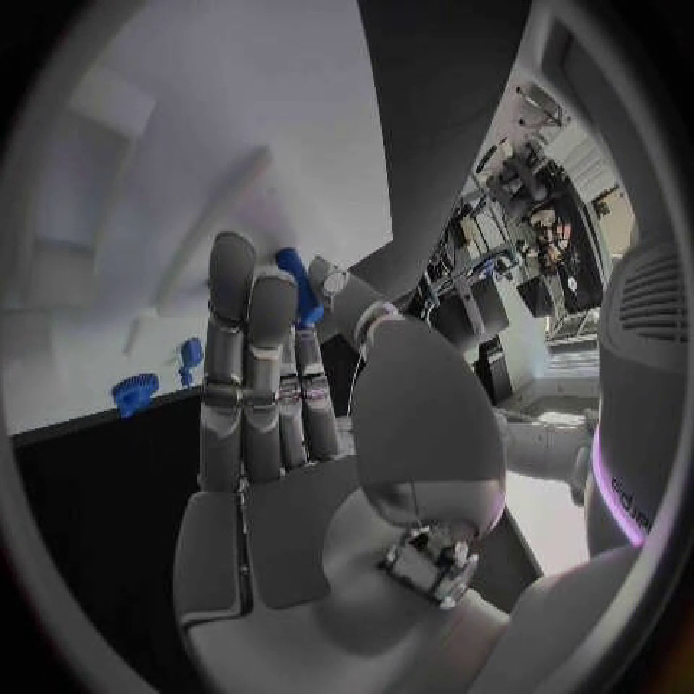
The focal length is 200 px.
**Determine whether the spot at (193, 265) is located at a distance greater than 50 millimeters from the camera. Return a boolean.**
True

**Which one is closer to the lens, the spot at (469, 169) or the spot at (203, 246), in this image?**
The spot at (203, 246), it seems.

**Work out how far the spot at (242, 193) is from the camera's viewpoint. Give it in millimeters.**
Around 73 millimeters.

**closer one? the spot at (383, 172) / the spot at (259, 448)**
The spot at (259, 448) is in front.

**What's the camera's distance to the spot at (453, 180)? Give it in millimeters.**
143 millimeters, roughly.

